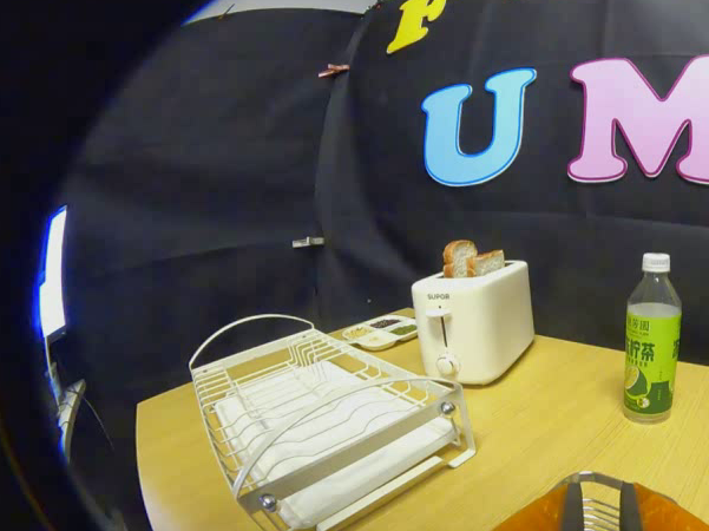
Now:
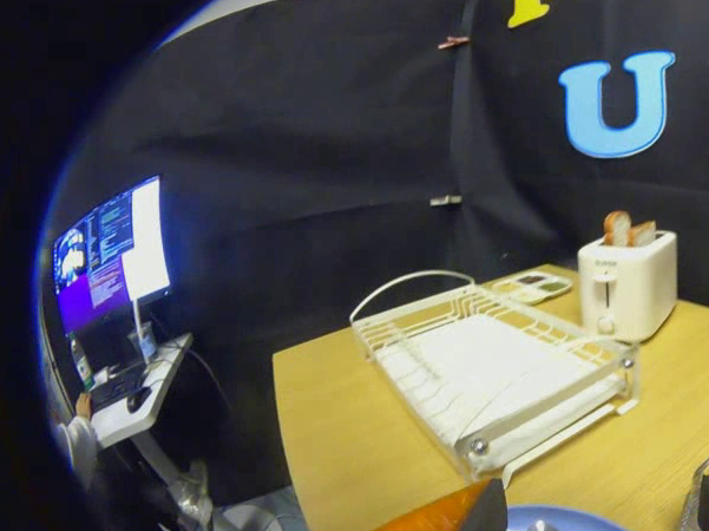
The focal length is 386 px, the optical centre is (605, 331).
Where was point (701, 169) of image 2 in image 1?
[559, 190]
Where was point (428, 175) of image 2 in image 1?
[293, 214]
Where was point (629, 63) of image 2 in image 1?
[491, 83]
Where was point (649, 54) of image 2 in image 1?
[511, 73]
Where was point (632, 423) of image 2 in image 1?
[468, 476]
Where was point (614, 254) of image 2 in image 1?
[448, 286]
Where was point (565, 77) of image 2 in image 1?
[428, 102]
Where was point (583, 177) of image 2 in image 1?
[440, 209]
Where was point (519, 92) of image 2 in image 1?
[385, 121]
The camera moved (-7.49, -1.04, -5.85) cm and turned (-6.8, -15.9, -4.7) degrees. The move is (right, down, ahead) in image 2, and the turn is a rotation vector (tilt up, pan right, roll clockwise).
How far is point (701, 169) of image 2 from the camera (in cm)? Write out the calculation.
Match in image 1: (559, 190)
Lens distortion: too large to triangulate
Depth by eye ~ 69.4 cm
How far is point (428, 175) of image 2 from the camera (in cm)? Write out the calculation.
Match in image 1: (293, 214)
Lens distortion: too large to triangulate
Depth by eye ~ 100.4 cm
